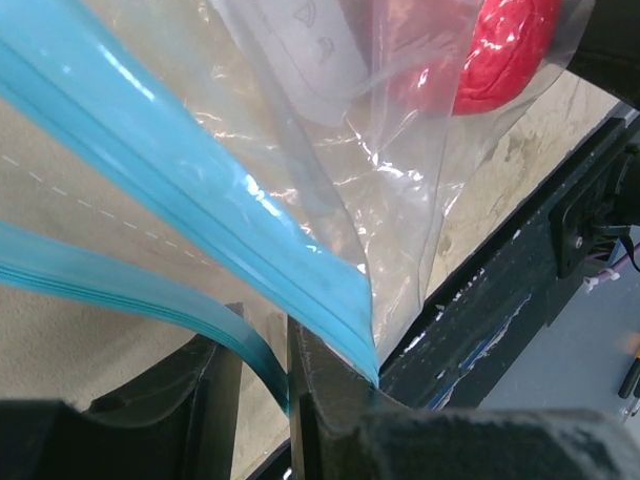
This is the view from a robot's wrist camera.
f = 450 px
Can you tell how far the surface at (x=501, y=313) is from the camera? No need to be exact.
approximately 34cm
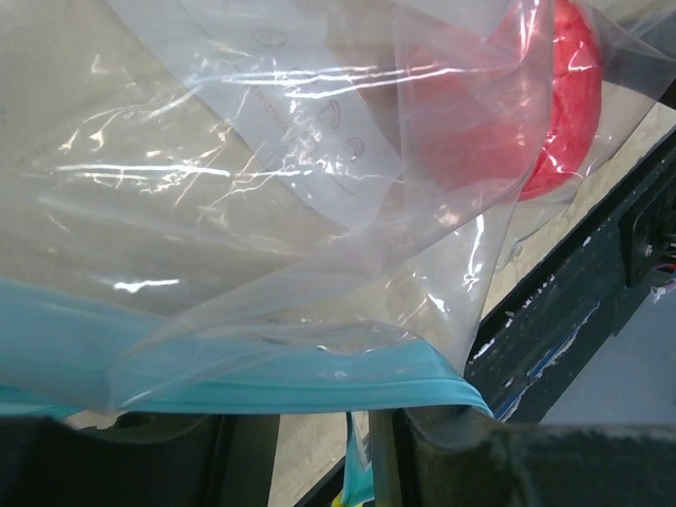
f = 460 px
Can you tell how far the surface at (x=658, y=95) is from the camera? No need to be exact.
approximately 15cm
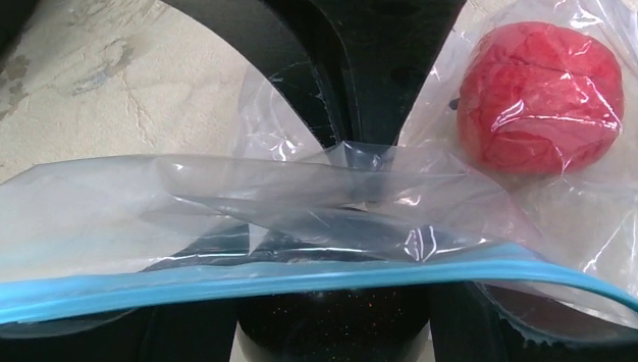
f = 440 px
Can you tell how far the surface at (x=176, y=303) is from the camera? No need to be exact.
approximately 9cm
